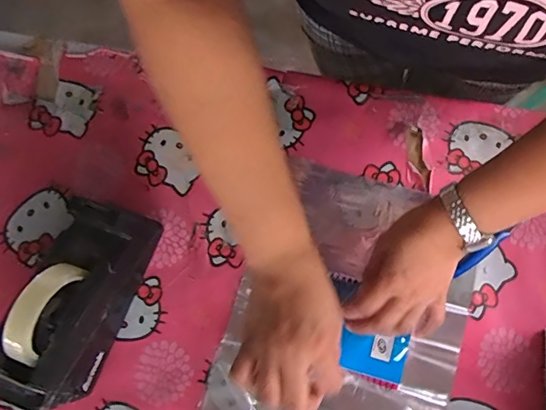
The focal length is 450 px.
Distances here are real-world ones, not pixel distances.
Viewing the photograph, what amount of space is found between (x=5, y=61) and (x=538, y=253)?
2.251 feet

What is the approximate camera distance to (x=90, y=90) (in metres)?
0.593

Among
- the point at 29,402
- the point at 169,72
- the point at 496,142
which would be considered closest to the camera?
the point at 169,72

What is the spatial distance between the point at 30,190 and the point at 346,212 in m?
0.376

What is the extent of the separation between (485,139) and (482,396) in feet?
0.956

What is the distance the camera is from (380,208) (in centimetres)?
51.8

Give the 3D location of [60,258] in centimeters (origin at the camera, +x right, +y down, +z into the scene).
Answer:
(-20.4, 5.2, 46.4)

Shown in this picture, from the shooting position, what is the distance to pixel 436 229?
38.1cm

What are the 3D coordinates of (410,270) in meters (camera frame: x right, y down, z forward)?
(0.120, 0.056, 0.380)

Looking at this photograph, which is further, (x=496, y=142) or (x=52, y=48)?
(x=52, y=48)

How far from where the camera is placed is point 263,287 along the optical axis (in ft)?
1.243

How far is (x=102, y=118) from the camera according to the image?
22.92 inches

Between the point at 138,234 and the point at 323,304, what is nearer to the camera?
the point at 323,304

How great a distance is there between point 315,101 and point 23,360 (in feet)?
1.325

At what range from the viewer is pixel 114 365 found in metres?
0.522

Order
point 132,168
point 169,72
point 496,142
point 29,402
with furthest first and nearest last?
point 132,168 > point 496,142 > point 29,402 > point 169,72

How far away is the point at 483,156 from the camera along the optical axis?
1.685 feet

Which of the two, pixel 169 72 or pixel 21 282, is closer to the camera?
pixel 169 72

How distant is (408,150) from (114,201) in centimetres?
35.4

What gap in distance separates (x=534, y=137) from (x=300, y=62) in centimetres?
102.9

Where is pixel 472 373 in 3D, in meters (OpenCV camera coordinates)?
(0.216, 0.183, 0.467)

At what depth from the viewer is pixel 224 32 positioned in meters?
0.319

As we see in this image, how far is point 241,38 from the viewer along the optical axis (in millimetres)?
328
